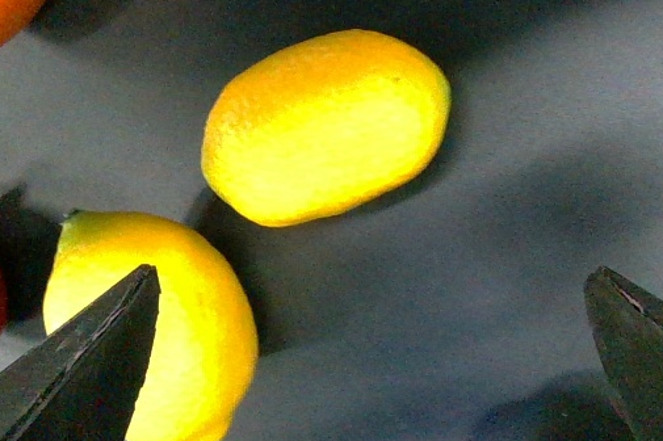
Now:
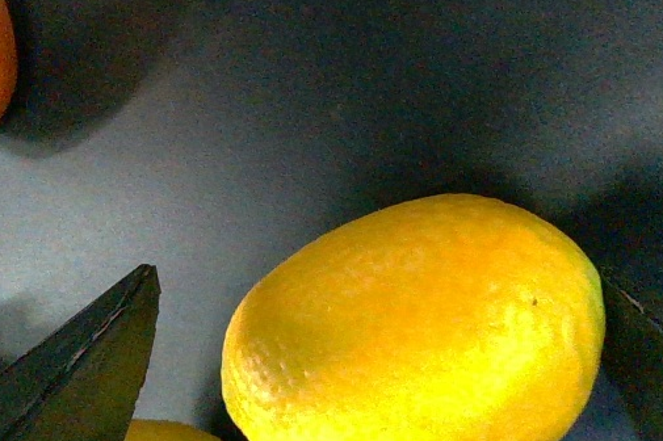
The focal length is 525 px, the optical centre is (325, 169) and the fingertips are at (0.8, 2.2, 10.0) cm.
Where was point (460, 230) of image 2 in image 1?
[360, 39]
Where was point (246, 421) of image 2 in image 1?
[213, 167]
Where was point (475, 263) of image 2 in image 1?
[365, 54]
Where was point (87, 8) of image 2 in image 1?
out of view
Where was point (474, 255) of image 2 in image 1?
[365, 50]
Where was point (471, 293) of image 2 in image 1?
[359, 69]
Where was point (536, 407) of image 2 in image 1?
[392, 137]
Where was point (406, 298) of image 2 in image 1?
[321, 70]
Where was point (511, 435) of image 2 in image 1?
[377, 152]
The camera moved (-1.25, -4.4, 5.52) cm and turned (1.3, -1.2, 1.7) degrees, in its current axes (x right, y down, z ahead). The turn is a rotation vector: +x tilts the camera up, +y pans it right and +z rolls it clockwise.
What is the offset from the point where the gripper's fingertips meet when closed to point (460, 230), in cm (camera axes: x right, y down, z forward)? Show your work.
Same point in image 1: (360, 39)
Lens distortion: small
With the camera's turn undone = (360, 39) rotated by (-1.3, 1.2, -1.7) degrees = (367, 50)
Shift in y = 50 - 230 = -180 px
Pixels from centre = 50 - 169 = -119 px
Depth = (focal length * move down - pixels from centre * move ahead) / shift = (525 * (-4.4) - (-119) * 5.52) / (-180) = (-2310 - (-656.88)) / (-180) = -1653.12 / (-180) = 9.2 cm
Right of the camera = (x - centre x) * depth / focal length = (460 - 325) * 9.2 / 525 = 2.4 cm
Down from the camera = (y - centre y) * depth / focal length = (230 - 169) * 9.2 / 525 = 1.1 cm
Offset = (right, down, depth) - fingertips = (2.4, 1.1, 9.2) - (0.8, 2.2, 10.0) = (1.6, -1.1, -0.8) cm
Would the fingertips close on that exact spot? maybe
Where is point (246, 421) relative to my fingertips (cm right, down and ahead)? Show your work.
Same point in image 1: (213, 167)
Lens distortion: small
With the camera's turn undone = (213, 167) rotated by (-1.3, 1.2, -1.7) degrees = (225, 182)
Shift in y = 182 - 421 = -239 px
Pixels from centre = 182 - 169 = 13 px
Depth = (focal length * move down - pixels from centre * move ahead) / shift = (525 * (-4.4) - 13 * 5.52) / (-239) = (-2310 - 71.76) / (-239) = -2381.76 / (-239) = 10.0 cm
Right of the camera = (x - centre x) * depth / focal length = (246 - 325) * 10.0 / 525 = -1.5 cm
Down from the camera = (y - centre y) * depth / focal length = (421 - 169) * 10.0 / 525 = 4.8 cm
Offset = (right, down, depth) - fingertips = (-1.5, 4.8, 10.0) - (0.8, 2.2, 10.0) = (-2.3, 2.6, 0.0) cm
Would the fingertips close on that exact spot? no
